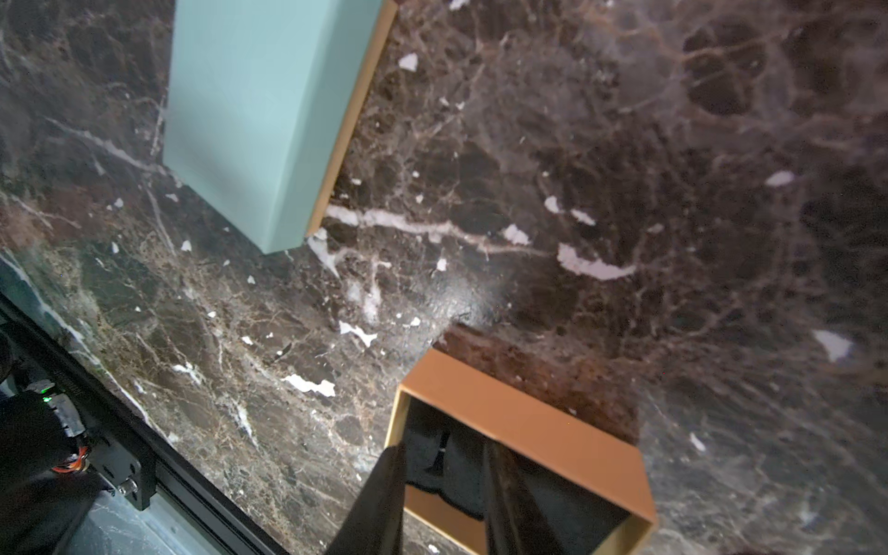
> Looking at the gripper, is the open lift-off lid box located at (519,398) off to its left or its right?
(1) right (2) left
1
> By how much should the gripper move forward to bring its tips level with the open lift-off lid box located at (519,398)? In millimeters, please.
17 millimetres.
> What's the vertical misalignment between the gripper heading and the open lift-off lid box located at (519,398), seen in the wrist cam? In millimeters, please.
8 millimetres up.
